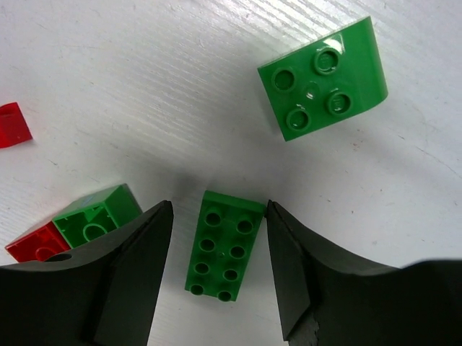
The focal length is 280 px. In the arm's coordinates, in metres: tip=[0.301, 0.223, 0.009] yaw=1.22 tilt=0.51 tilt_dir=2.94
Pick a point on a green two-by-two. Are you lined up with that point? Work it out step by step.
Green two-by-two: at (323, 78)
Going straight down, the gripper lands at: (219, 208)
Error right in the picture ≈ 0.042 m
Error up in the picture ≈ 0.066 m
Picture right, in the arm's axes = (cos(yaw), sin(yaw)) = (cos(1.22), sin(1.22)) = (0.344, 0.939)
Picture up, in the arm's axes = (-sin(yaw), cos(yaw)) = (-0.939, 0.344)
Move = error right * picture right + error up * picture up = 0.042 * (0.344, 0.939) + 0.066 * (-0.939, 0.344) = (-0.048, 0.062) m
New position = tip + move = (0.301, 0.223) + (-0.048, 0.062) = (0.253, 0.285) m
Length of the move = sqrt((-0.048)^2 + 0.062^2) = 0.078 m
Lined up (within 0.02 m)? 0.078 >= 0.02, so no
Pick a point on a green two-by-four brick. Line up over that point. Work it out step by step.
Green two-by-four brick: at (223, 249)
Going straight down, the gripper lands at: (219, 208)
Error right in the picture ≈ 0.003 m
Error up in the picture ≈ -0.021 m
Picture right, in the arm's axes = (cos(yaw), sin(yaw)) = (cos(1.22), sin(1.22)) = (0.344, 0.939)
Picture up, in the arm's axes = (-sin(yaw), cos(yaw)) = (-0.939, 0.344)
Move = error right * picture right + error up * picture up = 0.003 * (0.344, 0.939) + (-0.021) * (-0.939, 0.344) = (0.021, -0.004) m
New position = tip + move = (0.301, 0.223) + (0.021, -0.004) = (0.322, 0.219) m
Length of the move = sqrt(0.021^2 + (-0.004)^2) = 0.021 m
Lined up before moving (within 0.02 m)? 0.021 >= 0.02, so no
